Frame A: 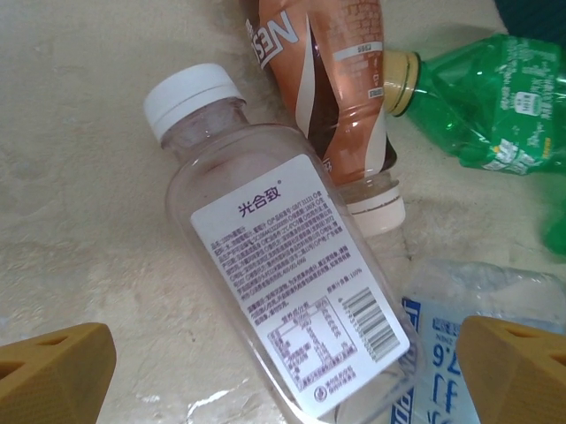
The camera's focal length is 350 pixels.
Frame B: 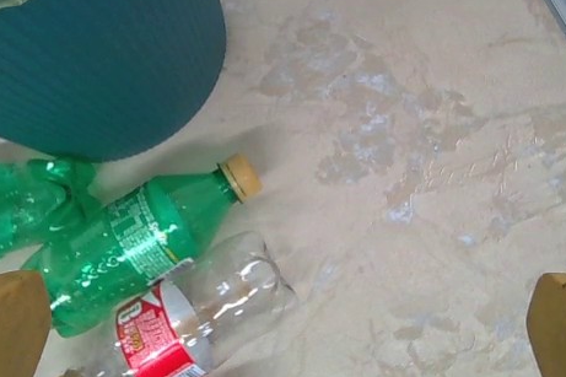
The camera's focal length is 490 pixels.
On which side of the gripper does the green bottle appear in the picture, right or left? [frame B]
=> Left.
